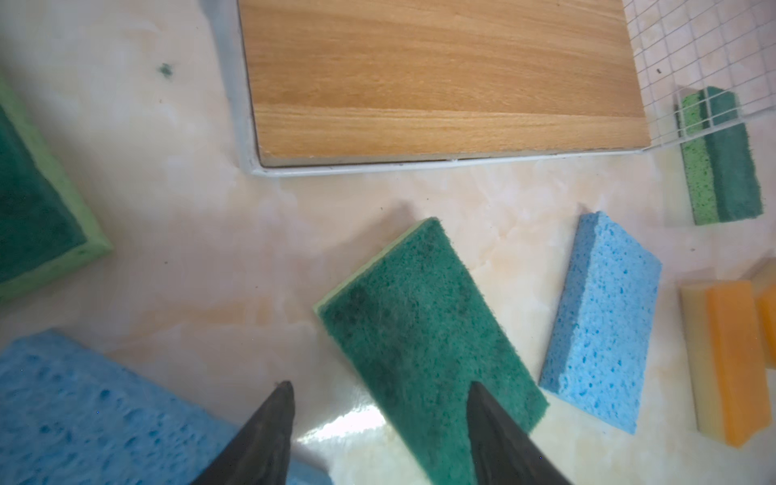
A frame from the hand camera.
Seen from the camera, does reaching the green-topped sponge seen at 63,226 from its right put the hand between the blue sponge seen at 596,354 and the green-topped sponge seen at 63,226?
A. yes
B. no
A. yes
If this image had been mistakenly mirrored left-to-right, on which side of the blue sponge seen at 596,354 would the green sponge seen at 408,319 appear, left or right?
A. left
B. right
B. right
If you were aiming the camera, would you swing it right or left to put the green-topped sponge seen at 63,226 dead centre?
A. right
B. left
B. left
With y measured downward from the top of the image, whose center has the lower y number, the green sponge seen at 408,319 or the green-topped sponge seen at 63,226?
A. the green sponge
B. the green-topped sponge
B. the green-topped sponge
